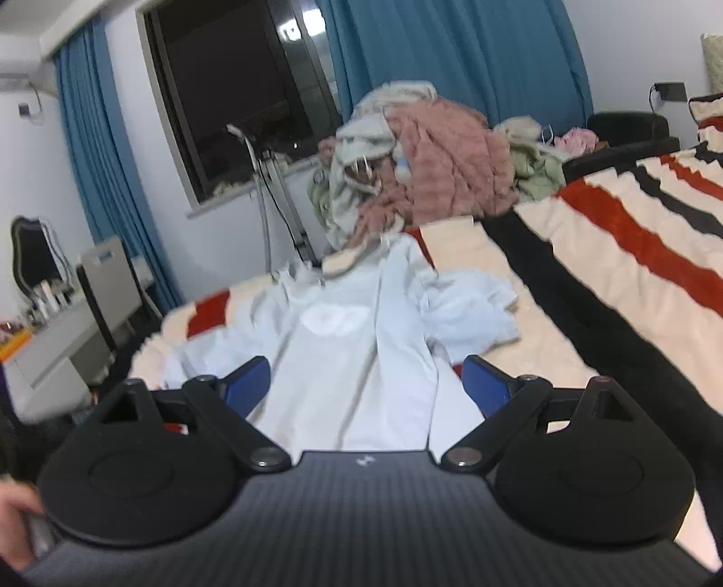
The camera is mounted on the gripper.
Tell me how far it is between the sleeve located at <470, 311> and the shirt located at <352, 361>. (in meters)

About 0.158 m.

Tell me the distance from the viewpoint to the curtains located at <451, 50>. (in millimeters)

Depth: 1385 mm.

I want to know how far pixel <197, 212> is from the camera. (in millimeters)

1745 mm, roughly.

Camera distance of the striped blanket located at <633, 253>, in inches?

The striped blanket located at <633, 253> sits about 15.8 in away.

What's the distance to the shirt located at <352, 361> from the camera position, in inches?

14.7 in.

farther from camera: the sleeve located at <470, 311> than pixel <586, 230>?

no

